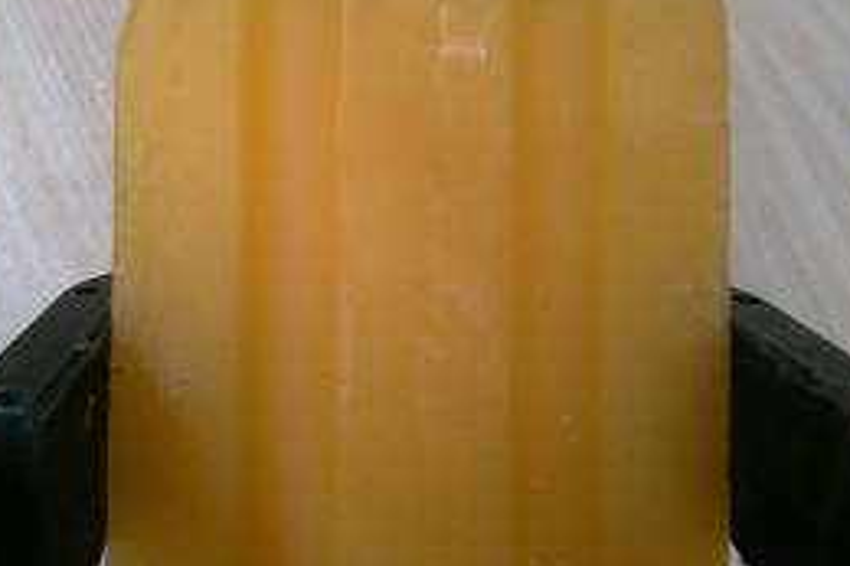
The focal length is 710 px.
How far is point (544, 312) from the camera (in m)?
0.074
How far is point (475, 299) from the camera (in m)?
0.073
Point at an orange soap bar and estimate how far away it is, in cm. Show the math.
Location: (416, 462)
Endpoints: (116, 300), (727, 300)
Span in pixels = 727 - 116 = 611 px
Real span: about 6.5 cm
Distance = focal length * real span / span in pixels = 710 * 6.5 / 611 = 7.6 cm
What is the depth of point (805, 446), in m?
0.068
